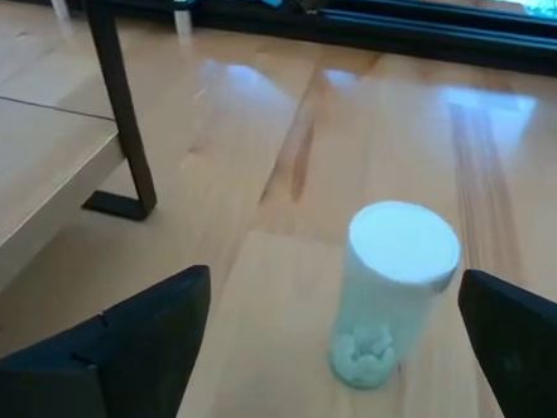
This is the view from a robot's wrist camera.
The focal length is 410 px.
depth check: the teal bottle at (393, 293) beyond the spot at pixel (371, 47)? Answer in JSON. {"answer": false}
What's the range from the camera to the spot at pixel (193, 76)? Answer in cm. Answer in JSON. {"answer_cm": 28.4}
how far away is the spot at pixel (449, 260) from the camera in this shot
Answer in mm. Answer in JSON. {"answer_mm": 92}
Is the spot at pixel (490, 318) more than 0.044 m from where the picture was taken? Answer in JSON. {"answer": true}
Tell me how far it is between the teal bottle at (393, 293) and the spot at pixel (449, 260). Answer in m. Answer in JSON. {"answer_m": 0.015}
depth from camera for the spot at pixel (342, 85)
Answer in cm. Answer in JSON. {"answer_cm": 28.0}
